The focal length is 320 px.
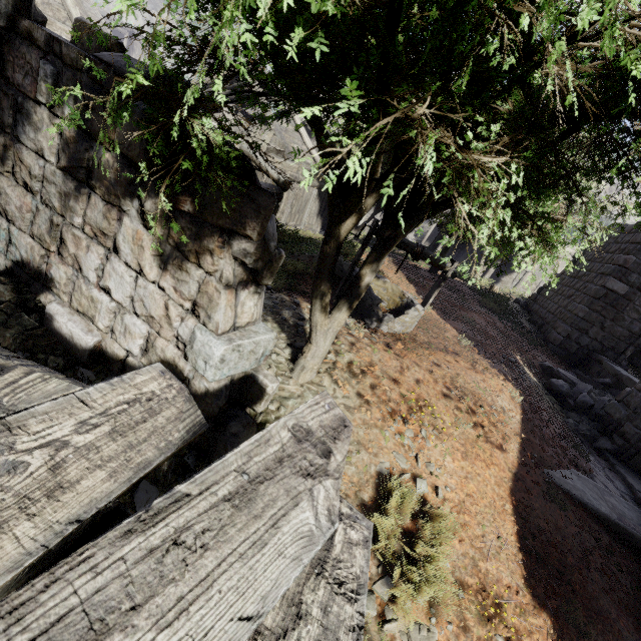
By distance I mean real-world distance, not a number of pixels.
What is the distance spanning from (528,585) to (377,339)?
361cm

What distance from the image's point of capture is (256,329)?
3.15 m

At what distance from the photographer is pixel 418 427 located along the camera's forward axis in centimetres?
477

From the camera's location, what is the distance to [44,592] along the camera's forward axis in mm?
780

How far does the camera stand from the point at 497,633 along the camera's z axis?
3.11 m

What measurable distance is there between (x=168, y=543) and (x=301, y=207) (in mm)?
18581

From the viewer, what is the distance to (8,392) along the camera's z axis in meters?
1.20

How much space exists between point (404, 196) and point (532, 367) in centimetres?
919

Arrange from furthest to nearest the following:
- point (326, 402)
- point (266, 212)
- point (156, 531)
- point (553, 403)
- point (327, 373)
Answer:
point (553, 403)
point (327, 373)
point (266, 212)
point (326, 402)
point (156, 531)

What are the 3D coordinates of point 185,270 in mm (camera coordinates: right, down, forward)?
(-1137, -418, 2705)

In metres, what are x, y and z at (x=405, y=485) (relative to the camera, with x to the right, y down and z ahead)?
(0.95, 1.85, 3.61)

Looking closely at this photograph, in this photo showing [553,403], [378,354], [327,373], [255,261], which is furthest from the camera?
[553,403]

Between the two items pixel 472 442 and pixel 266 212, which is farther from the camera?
pixel 472 442

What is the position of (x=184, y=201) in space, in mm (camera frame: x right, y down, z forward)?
(-1007, -881, 2379)

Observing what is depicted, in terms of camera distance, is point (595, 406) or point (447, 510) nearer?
point (447, 510)

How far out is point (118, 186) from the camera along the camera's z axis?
9.04ft

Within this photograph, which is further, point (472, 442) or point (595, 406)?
point (595, 406)

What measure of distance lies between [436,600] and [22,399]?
3733 millimetres

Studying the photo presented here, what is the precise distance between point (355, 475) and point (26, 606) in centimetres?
337

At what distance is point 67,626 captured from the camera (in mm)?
763

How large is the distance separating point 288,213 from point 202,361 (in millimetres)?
15361

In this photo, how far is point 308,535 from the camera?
3.82 feet

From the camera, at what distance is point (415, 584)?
3.11 m
